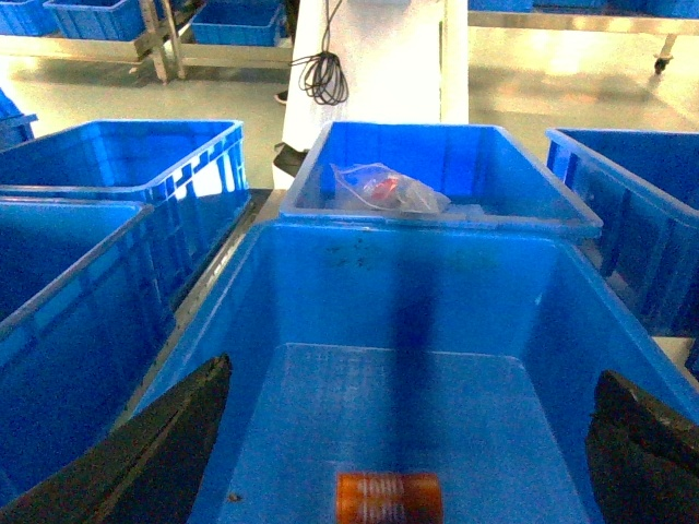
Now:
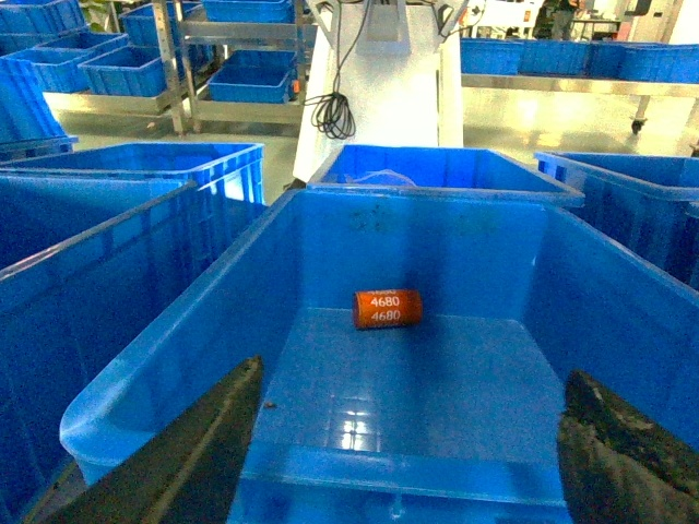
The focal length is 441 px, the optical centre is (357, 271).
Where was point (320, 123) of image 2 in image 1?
[308, 87]
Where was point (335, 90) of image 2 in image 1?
[325, 48]
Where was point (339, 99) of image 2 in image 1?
[329, 59]
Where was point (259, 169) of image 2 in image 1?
[239, 151]
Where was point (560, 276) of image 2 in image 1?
[567, 332]
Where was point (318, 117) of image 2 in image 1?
[306, 79]
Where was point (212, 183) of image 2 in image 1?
[179, 189]
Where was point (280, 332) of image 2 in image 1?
[249, 394]
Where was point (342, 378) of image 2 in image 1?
[318, 447]
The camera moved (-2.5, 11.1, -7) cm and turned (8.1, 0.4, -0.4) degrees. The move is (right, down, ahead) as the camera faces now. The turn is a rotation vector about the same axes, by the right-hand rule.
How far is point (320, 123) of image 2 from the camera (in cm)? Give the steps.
Match in image 1: (308, 87)
Lens distortion: small
Corrected for the turn = (308, 87) rotated by (-8.1, -0.4, 0.4) degrees = (308, 156)
Shift in y = 156 − 123 = 33 px
Pixels from centre = 156 − 271 = -115 px
Depth = (focal length × move down − pixels from centre × move ahead) ÷ shift = (441 × 11.1 − (-115) × (-7)) ÷ 33 = (4895.1 − 805) ÷ 33 = 4090.1 ÷ 33 = 123.9 cm
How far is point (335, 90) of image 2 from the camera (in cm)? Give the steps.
Match in image 1: (325, 48)
Lens distortion: small
Corrected for the turn = (325, 48) rotated by (-8.1, -0.4, 0.4) degrees = (325, 121)
Shift in y = 121 − 90 = 31 px
Pixels from centre = 121 − 271 = -150 px
Depth = (focal length × move down − pixels from centre × move ahead) ÷ shift = (441 × 11.1 − (-150) × (-7)) ÷ 31 = (4895.1 − 1050) ÷ 31 = 3845.1 ÷ 31 = 124.0 cm
